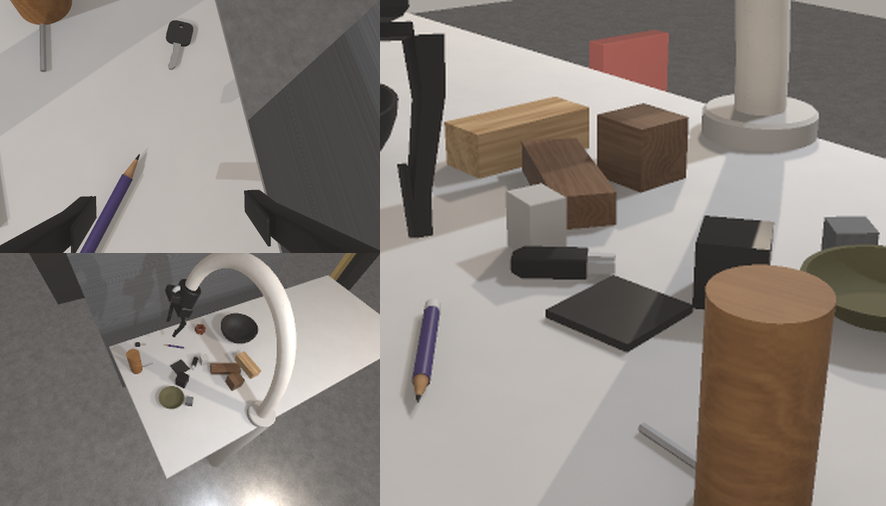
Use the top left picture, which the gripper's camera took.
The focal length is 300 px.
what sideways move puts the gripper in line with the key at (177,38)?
Right: 0.6 cm
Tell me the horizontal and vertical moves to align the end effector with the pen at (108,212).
Left: 3.8 cm / down: 2.3 cm
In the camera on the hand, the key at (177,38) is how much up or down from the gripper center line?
Up: 9.4 cm
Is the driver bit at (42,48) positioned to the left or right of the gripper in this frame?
Left
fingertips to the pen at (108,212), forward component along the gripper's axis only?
5.0 cm
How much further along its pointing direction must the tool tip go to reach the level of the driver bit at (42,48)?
9.1 cm
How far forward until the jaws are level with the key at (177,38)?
9.9 cm
